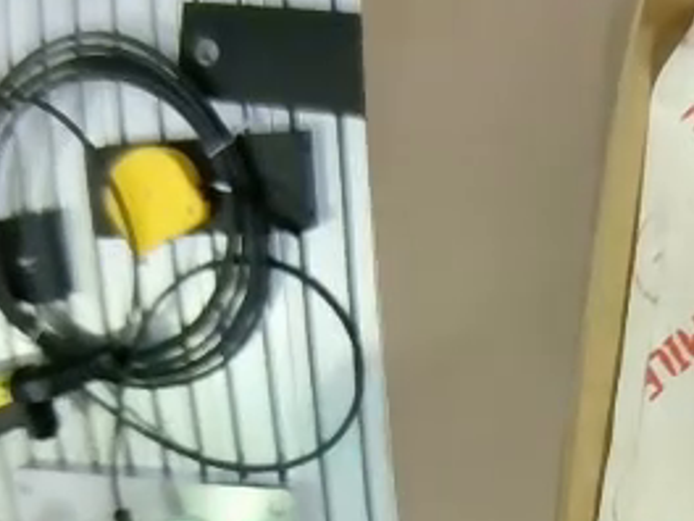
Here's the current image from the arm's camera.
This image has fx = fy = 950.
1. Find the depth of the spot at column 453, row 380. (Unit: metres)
About 0.412 metres from the camera.
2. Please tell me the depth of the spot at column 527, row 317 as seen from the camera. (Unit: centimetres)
Roughly 39.5 centimetres.
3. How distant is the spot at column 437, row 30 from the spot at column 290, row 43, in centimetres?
That's roughly 17.8 centimetres.
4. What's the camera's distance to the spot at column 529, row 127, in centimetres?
Around 37.8 centimetres.
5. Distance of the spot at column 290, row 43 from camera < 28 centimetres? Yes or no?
No
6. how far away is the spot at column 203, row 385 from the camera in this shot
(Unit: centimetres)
The depth is 62.8 centimetres.
